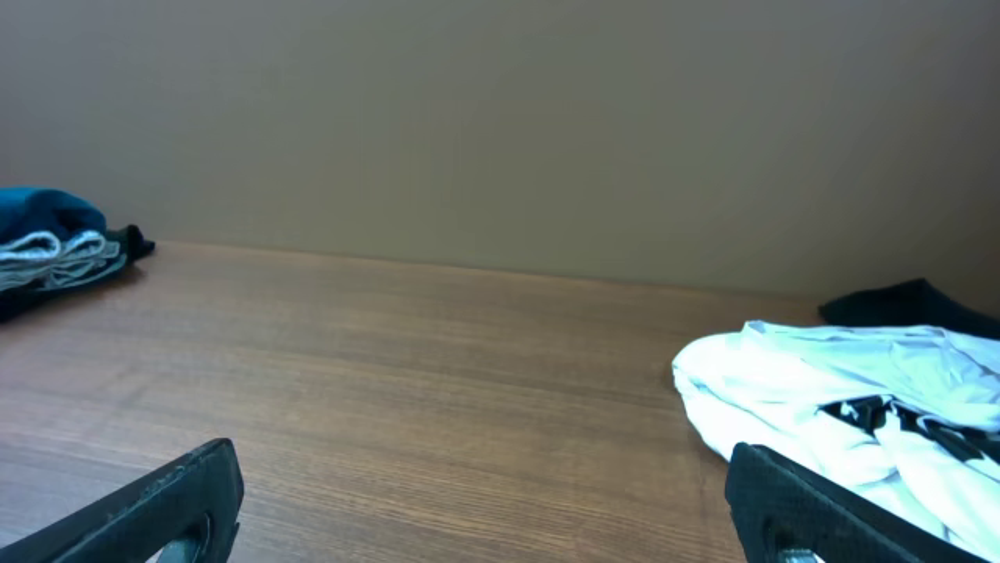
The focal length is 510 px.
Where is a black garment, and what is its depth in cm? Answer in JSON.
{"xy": [908, 304], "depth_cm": 52.7}
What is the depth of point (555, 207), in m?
0.599
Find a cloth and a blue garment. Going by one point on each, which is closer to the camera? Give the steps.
Cloth: pixel (766, 377), depth ≈ 42.3 cm
Blue garment: pixel (39, 210), depth ≈ 54.8 cm
Comparison: 42.3 < 54.8
Closer: cloth
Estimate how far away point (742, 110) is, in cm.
51.3
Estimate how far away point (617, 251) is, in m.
0.607
